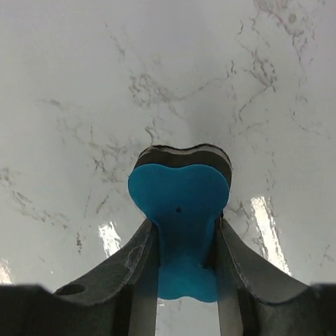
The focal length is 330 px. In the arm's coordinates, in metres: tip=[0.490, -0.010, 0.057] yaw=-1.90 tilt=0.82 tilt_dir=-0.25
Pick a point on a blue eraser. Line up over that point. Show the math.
Blue eraser: pixel (179, 200)
Going straight down, the gripper lands at: (187, 226)
Offset right in the picture ≈ -0.001 m
Offset up in the picture ≈ 0.015 m
Picture right, in the arm's axes = (cos(yaw), sin(yaw)) = (cos(-1.90), sin(-1.90)) = (-0.323, -0.946)
Picture up, in the arm's axes = (-sin(yaw), cos(yaw)) = (0.946, -0.323)
Move = offset right × picture right + offset up × picture up = -0.001 × (-0.323, -0.946) + 0.015 × (0.946, -0.323) = (0.015, -0.004) m
Target = tip + move = (0.490, -0.010) + (0.015, -0.004) = (0.505, -0.014) m
Length of the move = √(0.015² + (-0.004)²) = 0.016 m
Lined up already (within 0.02 m)? 0.016 < 0.02, so yes
